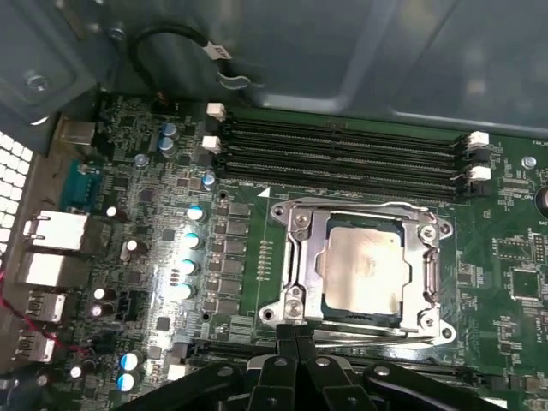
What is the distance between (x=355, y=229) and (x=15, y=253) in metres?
0.16

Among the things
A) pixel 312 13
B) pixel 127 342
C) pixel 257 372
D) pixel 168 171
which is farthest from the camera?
pixel 168 171

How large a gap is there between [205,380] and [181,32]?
141mm

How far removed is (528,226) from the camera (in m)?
0.19

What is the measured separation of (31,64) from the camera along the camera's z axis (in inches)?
4.91

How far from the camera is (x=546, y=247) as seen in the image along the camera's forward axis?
19.0cm

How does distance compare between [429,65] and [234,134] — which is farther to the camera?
[234,134]

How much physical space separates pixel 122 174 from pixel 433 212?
17.9 centimetres

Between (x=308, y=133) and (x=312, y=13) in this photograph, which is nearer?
(x=312, y=13)

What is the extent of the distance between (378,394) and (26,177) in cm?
16.9

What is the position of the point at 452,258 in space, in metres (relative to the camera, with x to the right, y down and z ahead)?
(0.100, 0.027, 0.187)

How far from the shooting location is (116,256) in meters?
0.18

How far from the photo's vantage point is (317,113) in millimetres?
207

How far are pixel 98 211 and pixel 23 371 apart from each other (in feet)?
0.27

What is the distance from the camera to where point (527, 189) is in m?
0.20

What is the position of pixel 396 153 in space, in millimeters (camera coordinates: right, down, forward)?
(73, -33, 198)

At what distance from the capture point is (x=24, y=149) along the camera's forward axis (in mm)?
150

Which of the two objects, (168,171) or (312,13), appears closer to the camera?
(312,13)

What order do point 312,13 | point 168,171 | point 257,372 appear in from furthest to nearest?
1. point 168,171
2. point 312,13
3. point 257,372

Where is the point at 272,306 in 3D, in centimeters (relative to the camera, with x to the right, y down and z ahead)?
(0.0, 5.1, 17.7)

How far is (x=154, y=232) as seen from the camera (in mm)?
186

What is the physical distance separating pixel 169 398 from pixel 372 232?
0.420 ft

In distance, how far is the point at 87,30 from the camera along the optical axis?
0.14 metres
